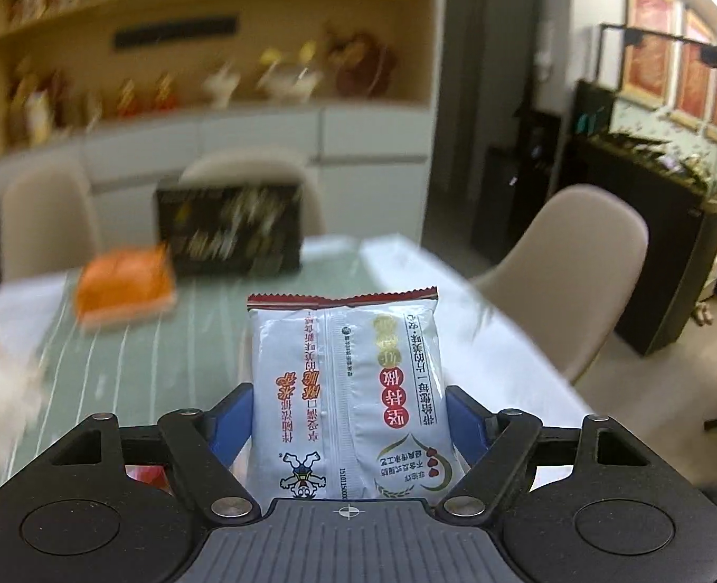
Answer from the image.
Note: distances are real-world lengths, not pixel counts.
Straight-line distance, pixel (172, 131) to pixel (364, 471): 1.275 m.
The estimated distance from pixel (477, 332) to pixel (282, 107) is 1.027 m.
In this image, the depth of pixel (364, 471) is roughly 0.123 m.
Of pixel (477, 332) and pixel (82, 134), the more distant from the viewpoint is pixel (82, 134).
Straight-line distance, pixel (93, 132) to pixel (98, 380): 1.014 m.
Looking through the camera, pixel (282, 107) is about 1.196 m away.
